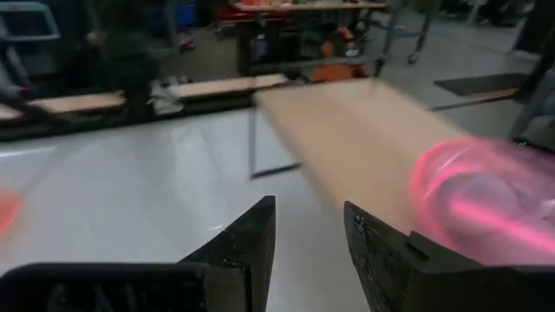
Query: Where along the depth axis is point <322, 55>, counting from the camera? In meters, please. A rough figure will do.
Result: 2.33 m.
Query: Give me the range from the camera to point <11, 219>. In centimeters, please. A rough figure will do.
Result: Approximately 35 cm.
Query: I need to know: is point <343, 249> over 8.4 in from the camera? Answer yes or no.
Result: yes
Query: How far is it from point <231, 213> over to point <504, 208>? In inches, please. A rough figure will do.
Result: 12 in
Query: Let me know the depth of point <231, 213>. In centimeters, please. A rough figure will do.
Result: Roughly 39 cm.
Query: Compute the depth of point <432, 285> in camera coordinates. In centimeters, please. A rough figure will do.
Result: That's 5 cm.
